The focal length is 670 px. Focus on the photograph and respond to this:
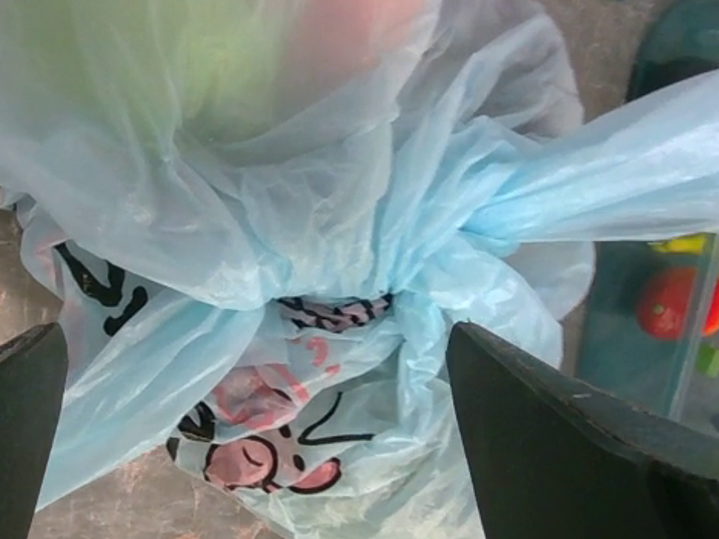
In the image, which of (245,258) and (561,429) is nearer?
(561,429)

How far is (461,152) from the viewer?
0.20 metres

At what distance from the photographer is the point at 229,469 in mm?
215

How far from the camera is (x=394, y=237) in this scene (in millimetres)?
189

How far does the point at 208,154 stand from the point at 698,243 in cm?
44.2

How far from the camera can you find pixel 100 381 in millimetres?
163

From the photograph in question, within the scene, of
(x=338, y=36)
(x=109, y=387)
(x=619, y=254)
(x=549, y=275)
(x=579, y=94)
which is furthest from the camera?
(x=619, y=254)

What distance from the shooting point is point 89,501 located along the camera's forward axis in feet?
0.93

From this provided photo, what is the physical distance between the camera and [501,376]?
123mm

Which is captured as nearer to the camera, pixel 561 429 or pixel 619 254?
pixel 561 429

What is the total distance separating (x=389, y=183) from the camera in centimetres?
18.5

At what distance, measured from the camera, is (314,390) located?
20.0 cm

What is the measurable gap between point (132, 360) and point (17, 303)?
0.10 meters

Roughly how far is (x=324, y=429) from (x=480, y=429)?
3.40 inches

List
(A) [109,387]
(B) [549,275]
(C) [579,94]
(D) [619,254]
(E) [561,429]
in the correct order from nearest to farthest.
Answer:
(E) [561,429]
(A) [109,387]
(B) [549,275]
(C) [579,94]
(D) [619,254]

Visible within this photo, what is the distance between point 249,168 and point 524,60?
0.456 feet

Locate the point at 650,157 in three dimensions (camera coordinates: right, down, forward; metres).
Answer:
(0.080, -0.031, 0.197)

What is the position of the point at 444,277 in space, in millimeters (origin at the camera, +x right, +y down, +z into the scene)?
(24, 2, 198)

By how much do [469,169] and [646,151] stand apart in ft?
0.16

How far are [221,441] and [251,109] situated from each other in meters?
0.10

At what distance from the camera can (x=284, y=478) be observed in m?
0.22

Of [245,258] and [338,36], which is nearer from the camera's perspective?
[245,258]

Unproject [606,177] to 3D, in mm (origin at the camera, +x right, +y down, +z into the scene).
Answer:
(69, -26, 200)
